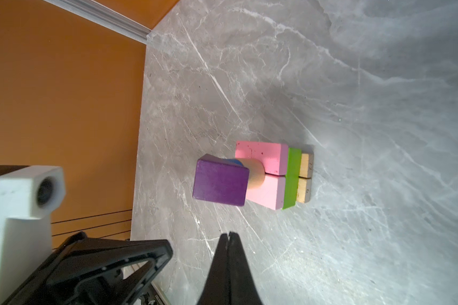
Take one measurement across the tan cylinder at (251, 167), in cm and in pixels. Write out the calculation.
Physical span ≈ 2.9 cm
Opposite edges: (248, 158), (259, 186)
Apparent span = sqrt((259 - 248)^2 + (186 - 158)^2) = 30 px
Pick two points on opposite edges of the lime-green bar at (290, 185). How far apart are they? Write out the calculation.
Physical span ≈ 6.0 cm
Opposite edges: (288, 207), (295, 148)
Apparent span = sqrt((295 - 288)^2 + (207 - 148)^2) = 59 px
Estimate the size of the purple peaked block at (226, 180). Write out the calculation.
Physical span ≈ 4.1 cm
Opposite edges: (195, 175), (247, 184)
Apparent span = sqrt((247 - 195)^2 + (184 - 175)^2) = 53 px
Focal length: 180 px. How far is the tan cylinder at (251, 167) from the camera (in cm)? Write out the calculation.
Depth = focal length * physical span / apparent span = 180 * 2.9 / 30 = 17.4 cm
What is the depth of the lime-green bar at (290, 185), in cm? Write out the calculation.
Depth = focal length * physical span / apparent span = 180 * 6.0 / 59 = 18.3 cm
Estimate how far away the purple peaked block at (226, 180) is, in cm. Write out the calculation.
Depth = focal length * physical span / apparent span = 180 * 4.1 / 53 = 13.9 cm
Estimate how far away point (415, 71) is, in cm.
15.3
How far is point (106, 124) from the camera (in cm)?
61.2
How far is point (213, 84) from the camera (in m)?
0.354
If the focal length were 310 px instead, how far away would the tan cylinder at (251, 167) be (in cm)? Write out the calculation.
Depth = focal length * physical span / apparent span = 310 * 2.9 / 30 = 30.0 cm
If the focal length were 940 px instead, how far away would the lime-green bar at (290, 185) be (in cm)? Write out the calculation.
Depth = focal length * physical span / apparent span = 940 * 6.0 / 59 = 95.6 cm
